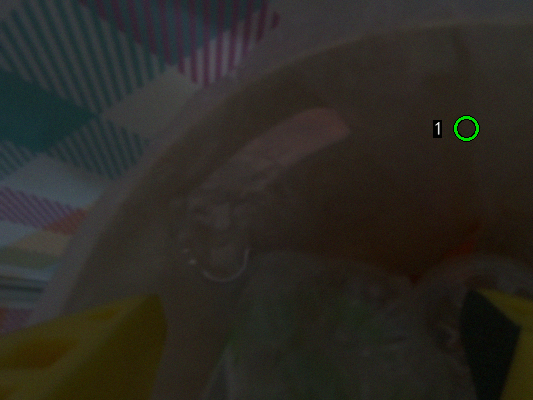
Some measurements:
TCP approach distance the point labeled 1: 2.5 inches
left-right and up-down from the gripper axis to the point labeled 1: 2.2 inches to the right, 1.0 inches up
